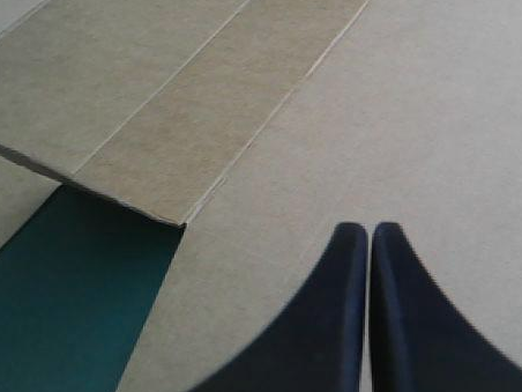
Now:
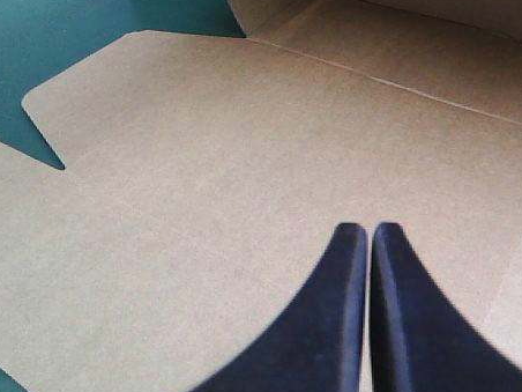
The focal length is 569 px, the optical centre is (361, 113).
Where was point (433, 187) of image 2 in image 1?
[371, 144]
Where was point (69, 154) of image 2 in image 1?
out of view
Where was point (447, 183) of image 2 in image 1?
[384, 137]
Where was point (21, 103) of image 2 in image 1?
out of view
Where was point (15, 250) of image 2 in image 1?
out of view
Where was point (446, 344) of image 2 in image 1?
on the gripper
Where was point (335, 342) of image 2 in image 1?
on the gripper
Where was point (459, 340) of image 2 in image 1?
on the gripper
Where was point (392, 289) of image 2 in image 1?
on the gripper
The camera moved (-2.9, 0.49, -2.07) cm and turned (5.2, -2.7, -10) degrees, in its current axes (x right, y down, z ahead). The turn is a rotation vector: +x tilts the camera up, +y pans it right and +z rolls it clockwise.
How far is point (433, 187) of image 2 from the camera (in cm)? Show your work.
Same point in image 1: (371, 144)
Lens distortion: small
With the camera's turn undone = (371, 144) rotated by (-5.2, 2.7, 10) degrees = (388, 200)
Shift in x = 388 - 433 = -45 px
Pixels from centre = 388 - 361 = 27 px
Depth = (focal length · move right - pixels from centre · move ahead) / shift = (569 · (-2.9) - 27 · (-2.07)) / (-45) = (-1650.1 - (-55.89)) / (-45) = -1594.21 / (-45) = 35.4 cm
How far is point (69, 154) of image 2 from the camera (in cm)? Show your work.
Same point in image 1: out of view, so can't triangulate
Depth ≈ 37.7 cm
